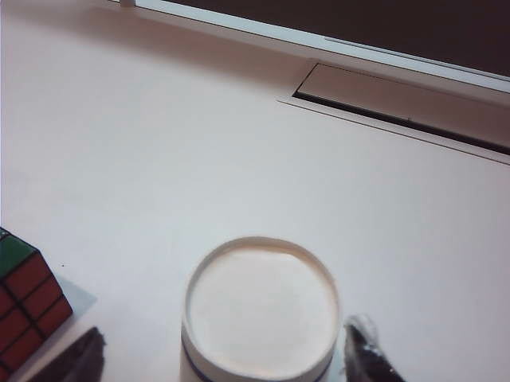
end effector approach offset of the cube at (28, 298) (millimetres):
52
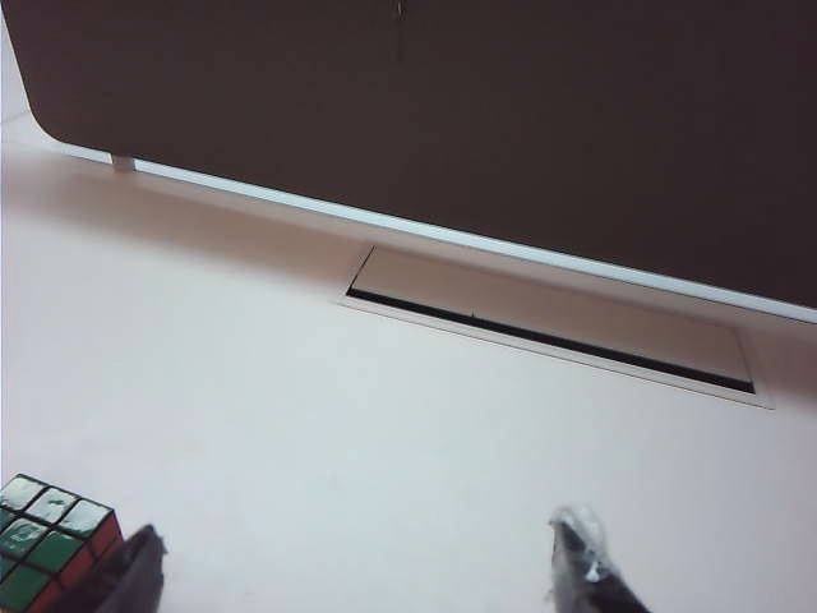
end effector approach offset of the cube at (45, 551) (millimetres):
102
